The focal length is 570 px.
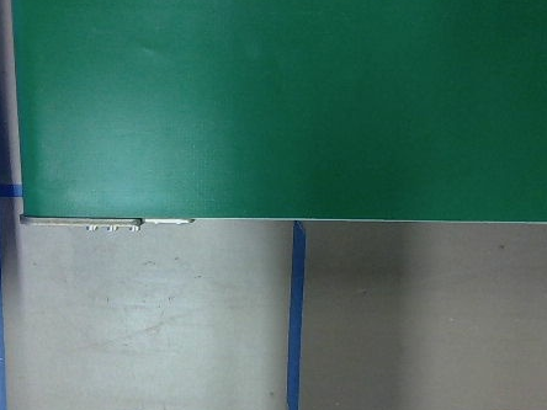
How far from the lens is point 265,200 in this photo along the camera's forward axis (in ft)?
1.234

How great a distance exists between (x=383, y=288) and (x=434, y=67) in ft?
0.589

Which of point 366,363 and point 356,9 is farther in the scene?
point 366,363

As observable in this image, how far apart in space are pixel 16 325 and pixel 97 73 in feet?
0.737

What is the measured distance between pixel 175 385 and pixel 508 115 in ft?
1.068

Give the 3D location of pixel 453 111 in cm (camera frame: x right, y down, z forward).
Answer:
(11.7, -6.0, 37.1)

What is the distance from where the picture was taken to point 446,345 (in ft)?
1.518

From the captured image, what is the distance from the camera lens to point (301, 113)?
0.370 meters

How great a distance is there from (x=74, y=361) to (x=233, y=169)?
0.222 meters

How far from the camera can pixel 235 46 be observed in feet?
1.196

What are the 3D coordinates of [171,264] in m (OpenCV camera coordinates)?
(-0.081, 0.047, 0.452)

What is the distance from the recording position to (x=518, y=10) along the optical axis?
1.192 ft

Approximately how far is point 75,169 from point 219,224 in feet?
0.399

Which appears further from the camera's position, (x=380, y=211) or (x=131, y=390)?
(x=131, y=390)

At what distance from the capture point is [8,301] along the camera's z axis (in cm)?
45.6

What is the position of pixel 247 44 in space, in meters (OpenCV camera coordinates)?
(-0.017, -0.101, 0.364)

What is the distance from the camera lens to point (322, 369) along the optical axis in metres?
0.465

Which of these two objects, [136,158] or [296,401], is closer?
[136,158]

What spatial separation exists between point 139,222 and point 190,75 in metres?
0.101

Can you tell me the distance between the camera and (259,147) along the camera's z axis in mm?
372

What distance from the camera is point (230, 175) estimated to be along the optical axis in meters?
0.374
